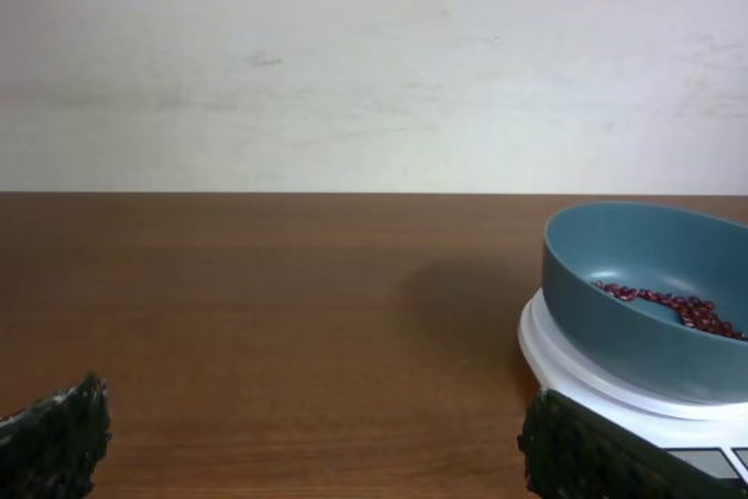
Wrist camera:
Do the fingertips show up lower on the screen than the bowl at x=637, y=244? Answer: Yes
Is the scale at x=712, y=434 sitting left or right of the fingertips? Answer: Right
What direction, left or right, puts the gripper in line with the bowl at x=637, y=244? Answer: Right
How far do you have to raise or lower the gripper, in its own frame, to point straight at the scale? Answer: Down by 14.3 cm
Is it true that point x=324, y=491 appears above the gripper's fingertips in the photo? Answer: No
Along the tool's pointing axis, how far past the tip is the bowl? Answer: 25.5 cm
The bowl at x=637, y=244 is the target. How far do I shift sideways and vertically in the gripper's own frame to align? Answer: Right by 25.4 cm, then down by 8.2 cm
